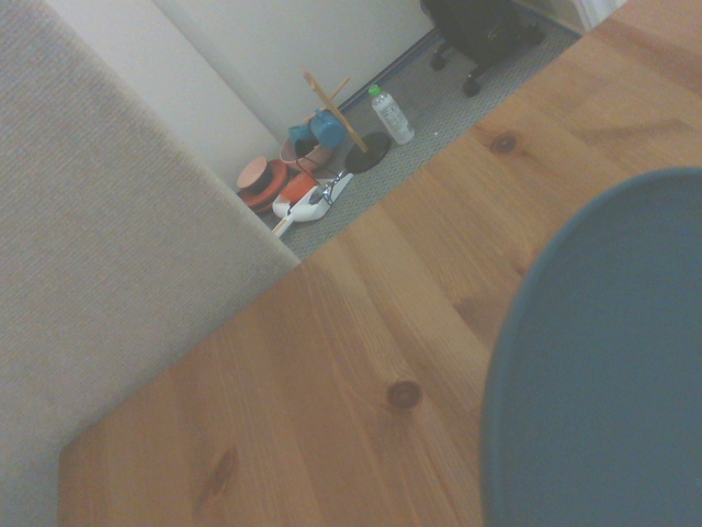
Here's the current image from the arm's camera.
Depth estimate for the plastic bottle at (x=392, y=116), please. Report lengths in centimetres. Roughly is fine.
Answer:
~217 cm
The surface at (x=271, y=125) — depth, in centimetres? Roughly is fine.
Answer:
~259 cm
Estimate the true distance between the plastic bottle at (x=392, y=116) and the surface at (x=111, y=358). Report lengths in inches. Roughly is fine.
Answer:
~67 in
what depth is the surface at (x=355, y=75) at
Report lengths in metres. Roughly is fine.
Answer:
~2.61 m
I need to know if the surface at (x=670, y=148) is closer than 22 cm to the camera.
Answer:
No
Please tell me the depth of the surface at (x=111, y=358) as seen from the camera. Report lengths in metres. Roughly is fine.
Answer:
~0.60 m
